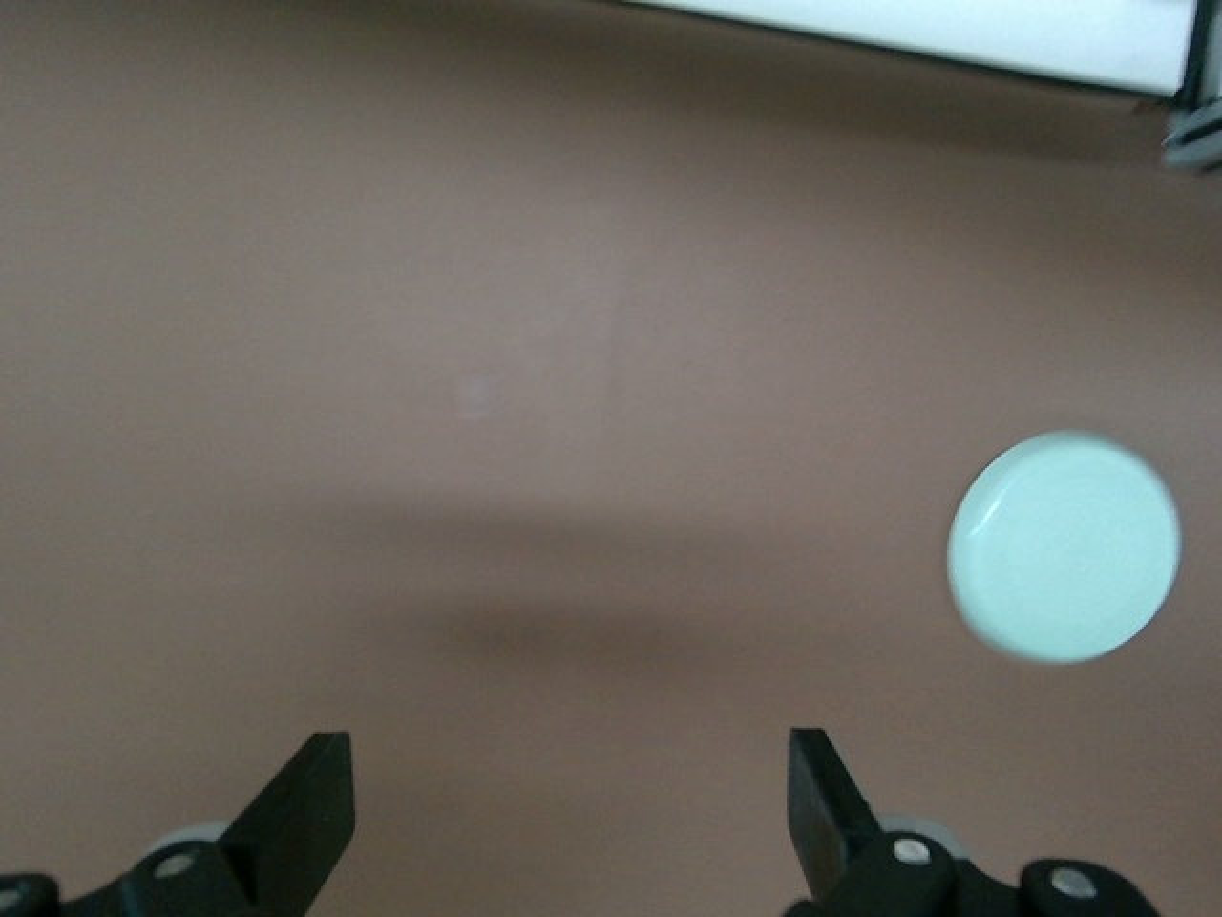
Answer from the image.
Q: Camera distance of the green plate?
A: about 54.9cm
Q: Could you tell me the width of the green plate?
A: about 17.7cm
